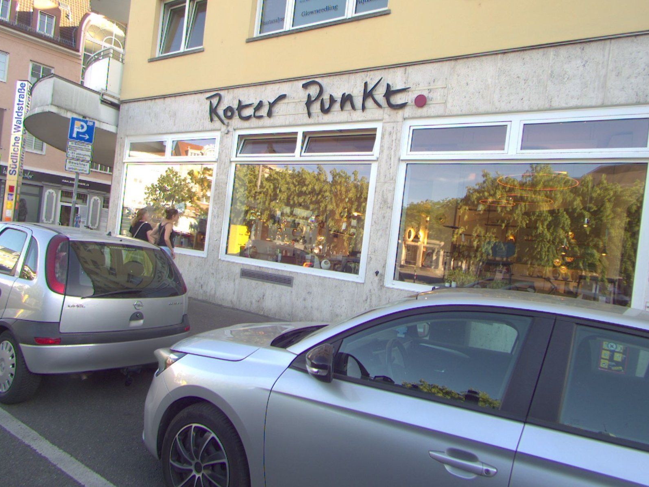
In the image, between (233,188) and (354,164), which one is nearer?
(354,164)

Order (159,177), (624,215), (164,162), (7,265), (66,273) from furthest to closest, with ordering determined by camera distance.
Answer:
(159,177) > (164,162) > (624,215) > (7,265) > (66,273)

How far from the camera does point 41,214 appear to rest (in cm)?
2351

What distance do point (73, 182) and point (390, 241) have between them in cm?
2463

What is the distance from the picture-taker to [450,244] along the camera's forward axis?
1129 centimetres

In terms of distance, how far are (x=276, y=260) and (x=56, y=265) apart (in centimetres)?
612

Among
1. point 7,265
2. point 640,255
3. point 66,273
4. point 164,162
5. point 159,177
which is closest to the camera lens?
point 66,273

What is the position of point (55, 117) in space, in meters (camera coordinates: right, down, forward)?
(-6.29, -2.84, 9.26)

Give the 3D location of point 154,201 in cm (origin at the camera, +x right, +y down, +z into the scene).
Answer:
(-423, -100, 988)

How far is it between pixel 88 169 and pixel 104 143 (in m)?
4.61

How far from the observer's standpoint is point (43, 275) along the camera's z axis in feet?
10.2

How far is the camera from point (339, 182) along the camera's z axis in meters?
12.2

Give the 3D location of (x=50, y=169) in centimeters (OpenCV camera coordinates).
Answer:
(-1642, -425, 2368)

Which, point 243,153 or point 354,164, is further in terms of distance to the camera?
point 243,153

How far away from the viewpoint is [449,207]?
1136 cm

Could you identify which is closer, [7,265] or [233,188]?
[7,265]

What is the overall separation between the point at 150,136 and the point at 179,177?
2.09m

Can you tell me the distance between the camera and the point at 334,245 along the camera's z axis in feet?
40.6

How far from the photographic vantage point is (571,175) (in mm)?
6357

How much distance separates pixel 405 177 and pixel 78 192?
24.9 metres

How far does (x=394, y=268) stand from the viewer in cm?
643

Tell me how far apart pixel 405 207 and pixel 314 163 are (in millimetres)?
1818

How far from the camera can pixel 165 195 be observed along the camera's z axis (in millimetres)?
11203
